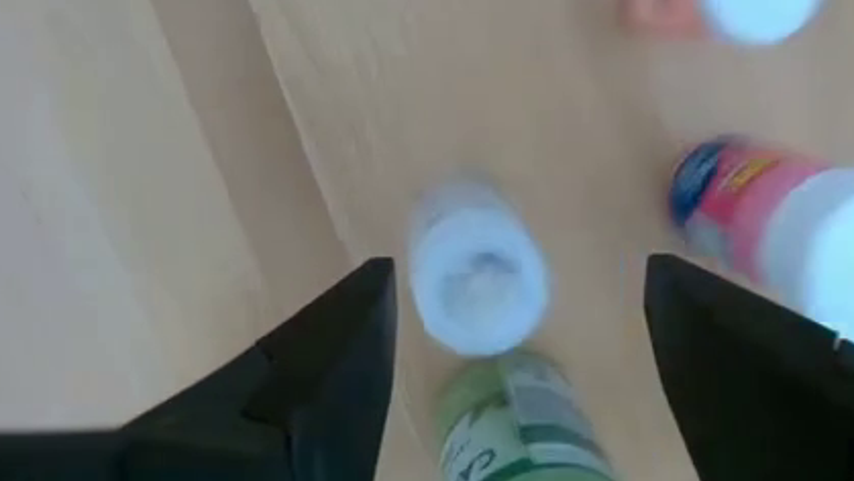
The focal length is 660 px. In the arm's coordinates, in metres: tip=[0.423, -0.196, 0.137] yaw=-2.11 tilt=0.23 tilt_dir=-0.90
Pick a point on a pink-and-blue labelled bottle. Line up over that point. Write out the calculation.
Pink-and-blue labelled bottle: at (826, 233)
Going straight down, the gripper lands at: (482, 235)
Offset right in the picture ~ 0.072 m
Offset up in the picture ~ 0.004 m
Picture right, in the arm's axes = (cos(yaw), sin(yaw)) = (cos(-2.11), sin(-2.11)) = (-0.513, -0.858)
Picture up, in the arm's axes = (-sin(yaw), cos(yaw)) = (0.858, -0.513)
Move = offset right * picture right + offset up * picture up = 0.072 * (-0.513, -0.858) + 0.004 * (0.858, -0.513) = (-0.034, -0.064) m
New position = tip + move = (0.423, -0.196) + (-0.034, -0.064) = (0.389, -0.260) m
Distance to move = sqrt((-0.034)**2 + (-0.064)**2) = 0.072 m
Lined up before the move (within 0.02 m)? 0.072 >= 0.02, so no
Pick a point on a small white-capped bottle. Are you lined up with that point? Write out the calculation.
Small white-capped bottle: at (477, 276)
Going straight down, the gripper lands at: (482, 235)
Offset right in the picture ~ -0.001 m
Offset up in the picture ~ -0.009 m
Picture right, in the arm's axes = (cos(yaw), sin(yaw)) = (cos(-2.11), sin(-2.11)) = (-0.513, -0.858)
Picture up, in the arm's axes = (-sin(yaw), cos(yaw)) = (0.858, -0.513)
Move = offset right * picture right + offset up * picture up = -0.001 * (-0.513, -0.858) + (-0.009) * (0.858, -0.513) = (-0.007, 0.005) m
New position = tip + move = (0.423, -0.196) + (-0.007, 0.005) = (0.416, -0.191) m
Distance to move = sqrt((-0.007)**2 + 0.005**2) = 0.009 m
Lined up (within 0.02 m)? 0.009 < 0.02, so yes
